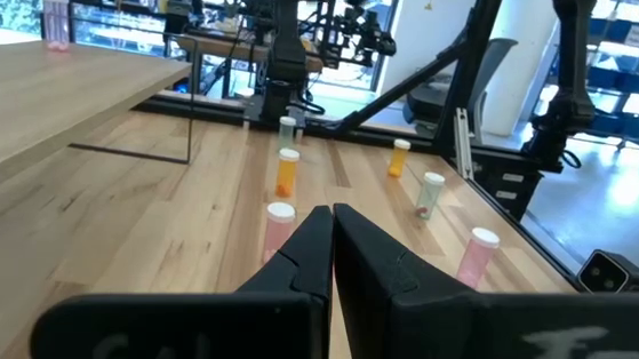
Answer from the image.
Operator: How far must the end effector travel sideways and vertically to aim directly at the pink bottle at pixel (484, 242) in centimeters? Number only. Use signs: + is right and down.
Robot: 17.5, 14.9
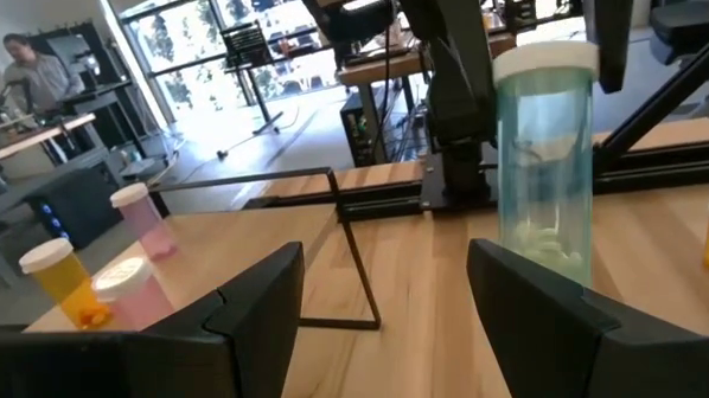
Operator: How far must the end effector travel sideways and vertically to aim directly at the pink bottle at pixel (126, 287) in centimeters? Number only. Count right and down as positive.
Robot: -11.8, 5.1
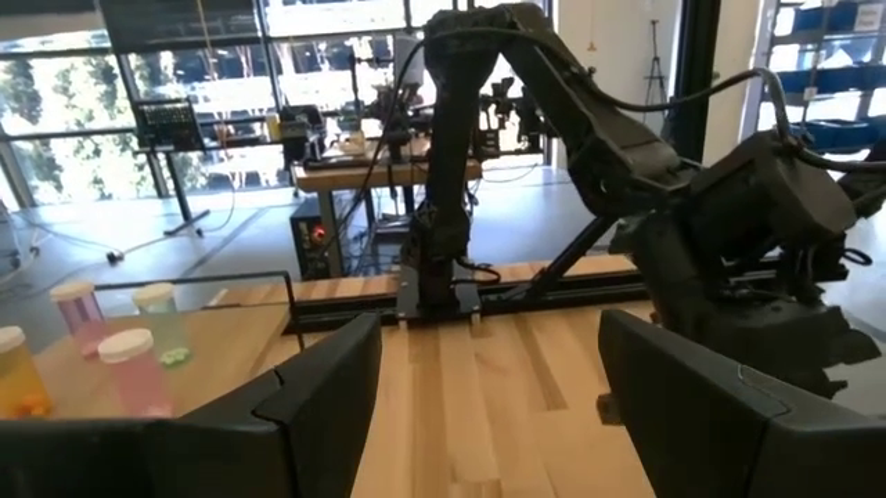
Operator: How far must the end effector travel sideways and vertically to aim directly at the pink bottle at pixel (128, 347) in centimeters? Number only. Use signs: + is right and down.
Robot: -19.7, 8.5
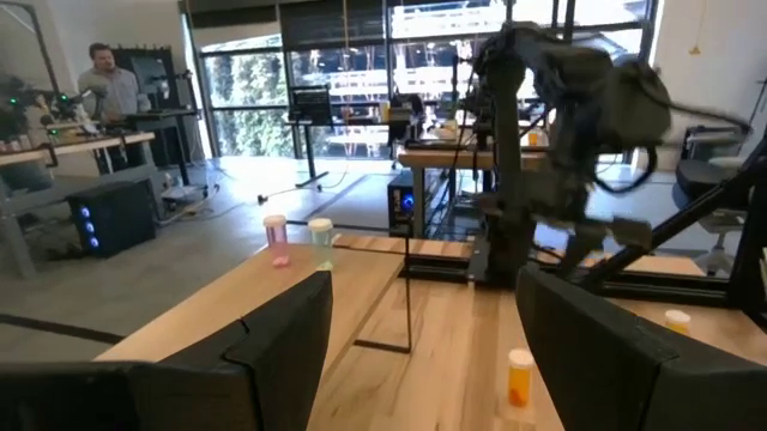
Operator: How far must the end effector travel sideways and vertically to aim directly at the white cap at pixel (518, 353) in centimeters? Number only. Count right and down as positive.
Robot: 13.8, 24.0
